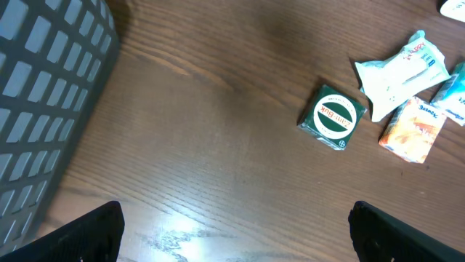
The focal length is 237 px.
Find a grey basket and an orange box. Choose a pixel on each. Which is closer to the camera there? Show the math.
Grey basket: pixel (43, 95), depth ≈ 19.8 cm
Orange box: pixel (413, 129), depth ≈ 29.7 cm
Depths: 19.8 < 29.7
Closer: grey basket
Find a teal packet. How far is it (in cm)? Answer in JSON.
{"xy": [398, 71], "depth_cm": 30.0}
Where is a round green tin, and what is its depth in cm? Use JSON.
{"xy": [333, 117], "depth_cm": 29.6}
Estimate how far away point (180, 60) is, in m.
0.319
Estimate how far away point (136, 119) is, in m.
0.311
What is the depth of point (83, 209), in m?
0.299
